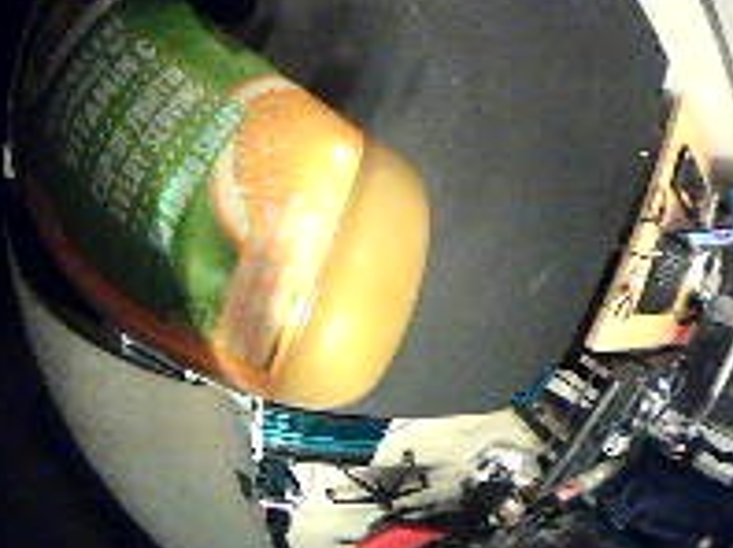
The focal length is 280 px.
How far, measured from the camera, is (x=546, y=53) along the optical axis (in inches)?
9.46

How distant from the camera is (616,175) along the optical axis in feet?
1.084

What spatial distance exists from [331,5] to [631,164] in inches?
21.97

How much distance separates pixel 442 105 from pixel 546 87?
0.539 feet

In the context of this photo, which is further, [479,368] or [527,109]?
[479,368]

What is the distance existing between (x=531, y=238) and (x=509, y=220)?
0.170ft

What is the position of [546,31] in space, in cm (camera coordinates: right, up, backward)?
(21.6, 32.4, -22.6)

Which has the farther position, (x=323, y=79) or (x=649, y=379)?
(x=649, y=379)

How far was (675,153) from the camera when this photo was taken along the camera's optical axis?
0.354 meters

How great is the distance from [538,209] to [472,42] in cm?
24.5

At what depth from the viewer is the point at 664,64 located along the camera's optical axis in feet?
0.794

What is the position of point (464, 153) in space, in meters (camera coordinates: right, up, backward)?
(0.107, 0.136, -0.290)

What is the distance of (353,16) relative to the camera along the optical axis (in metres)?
0.223

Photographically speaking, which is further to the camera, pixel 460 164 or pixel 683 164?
pixel 683 164

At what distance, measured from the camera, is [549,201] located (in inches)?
12.95

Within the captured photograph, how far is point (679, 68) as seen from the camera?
0.239m

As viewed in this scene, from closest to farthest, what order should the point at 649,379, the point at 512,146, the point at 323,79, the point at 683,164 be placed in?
the point at 323,79
the point at 512,146
the point at 683,164
the point at 649,379

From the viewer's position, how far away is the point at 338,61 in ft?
0.793

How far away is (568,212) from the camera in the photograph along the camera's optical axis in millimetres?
341

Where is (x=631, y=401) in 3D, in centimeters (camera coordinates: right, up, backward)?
(78.3, -53.7, -67.8)

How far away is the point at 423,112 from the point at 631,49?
1.516 feet

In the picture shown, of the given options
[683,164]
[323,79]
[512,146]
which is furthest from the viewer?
[683,164]

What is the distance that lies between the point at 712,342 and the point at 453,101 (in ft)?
9.961
